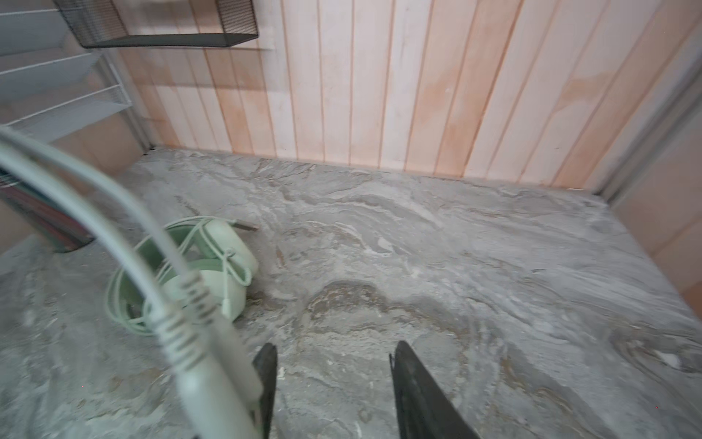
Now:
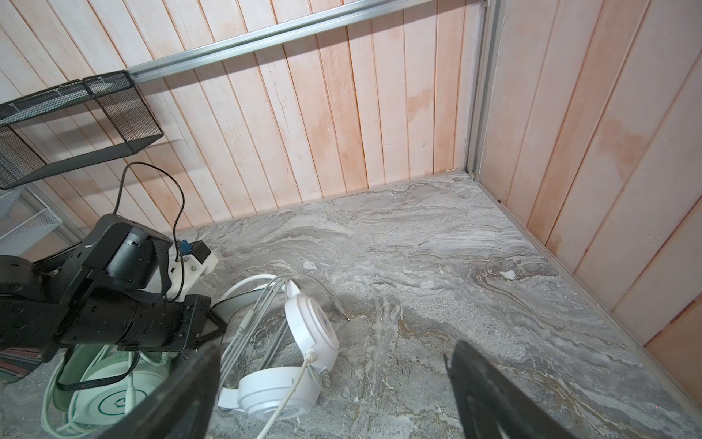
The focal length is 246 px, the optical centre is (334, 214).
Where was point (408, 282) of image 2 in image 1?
[516, 313]
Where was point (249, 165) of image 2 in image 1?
[337, 105]
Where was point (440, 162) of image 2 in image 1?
[567, 176]
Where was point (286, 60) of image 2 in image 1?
out of view
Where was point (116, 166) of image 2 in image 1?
[195, 60]
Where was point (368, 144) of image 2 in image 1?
[487, 124]
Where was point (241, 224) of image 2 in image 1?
[308, 170]
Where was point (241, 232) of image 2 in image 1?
[307, 179]
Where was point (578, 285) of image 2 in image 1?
out of view
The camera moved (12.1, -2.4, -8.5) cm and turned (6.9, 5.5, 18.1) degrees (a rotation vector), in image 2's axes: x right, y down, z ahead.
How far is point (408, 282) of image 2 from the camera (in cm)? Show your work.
Same point in image 1: (516, 313)
Lens distortion: small
Corrected for the turn = (516, 313) rotated by (-6.9, -5.5, -18.1) degrees = (513, 283)
Disparity in x = 513 − 408 = 105 px
Pixels from centre = 513 − 334 = 179 px
Depth = (focal length × move right − pixels from centre × move ahead) / disparity = (246 × 12.1 − 179 × (-8.5)) / 105 = (2976.6 − (-1521.5)) / 105 = 4498.1 / 105 = 42.8 cm
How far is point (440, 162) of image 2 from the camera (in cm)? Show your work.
Same point in image 1: (567, 176)
Lens distortion: small
Corrected for the turn = (567, 176) rotated by (-6.9, -5.5, -18.1) degrees = (505, 147)
Disparity in x = 505 − 440 = 65 px
Pixels from centre = 505 − 334 = 171 px
Depth = (focal length × move right − pixels from centre × move ahead) / disparity = (246 × 12.1 − 171 × (-8.5)) / 65 = (2976.6 − (-1453.5)) / 65 = 4430.1 / 65 = 68.2 cm
